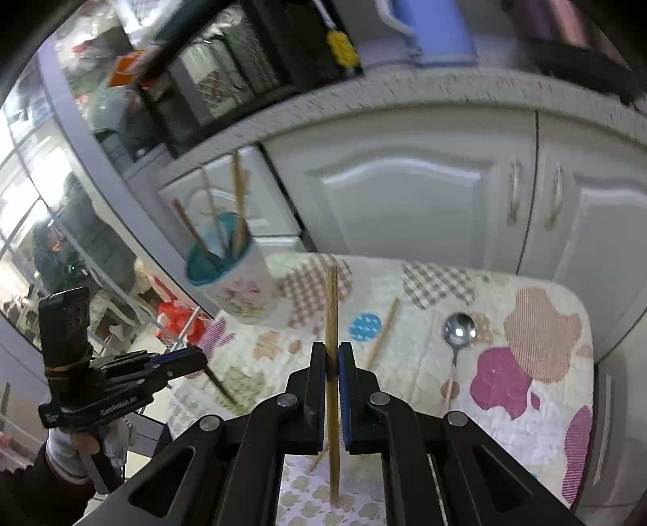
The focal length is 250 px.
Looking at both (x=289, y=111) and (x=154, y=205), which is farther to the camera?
(x=154, y=205)

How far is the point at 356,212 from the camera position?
1.446 feet

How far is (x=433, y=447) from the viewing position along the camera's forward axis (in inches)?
2.45

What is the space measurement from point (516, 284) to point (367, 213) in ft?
0.913

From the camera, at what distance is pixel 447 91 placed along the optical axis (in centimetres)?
19.4

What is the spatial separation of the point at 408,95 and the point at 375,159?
12.4 cm

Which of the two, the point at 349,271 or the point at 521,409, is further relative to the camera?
the point at 349,271

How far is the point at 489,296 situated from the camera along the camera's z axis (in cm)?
27.3

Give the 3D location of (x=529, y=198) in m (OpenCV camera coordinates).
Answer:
(0.298, -0.131, 0.258)

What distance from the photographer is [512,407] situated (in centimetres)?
18.1

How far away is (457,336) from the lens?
24.6cm

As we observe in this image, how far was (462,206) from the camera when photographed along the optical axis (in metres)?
0.332

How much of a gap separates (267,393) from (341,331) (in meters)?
0.126

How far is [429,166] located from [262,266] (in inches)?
11.27

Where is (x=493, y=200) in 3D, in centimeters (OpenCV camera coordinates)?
(25.1, -13.0, 29.8)

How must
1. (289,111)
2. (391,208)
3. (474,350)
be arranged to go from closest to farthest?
(474,350), (289,111), (391,208)

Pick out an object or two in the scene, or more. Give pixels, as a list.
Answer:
- wooden chopstick (332,308)

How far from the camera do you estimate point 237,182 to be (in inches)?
10.81
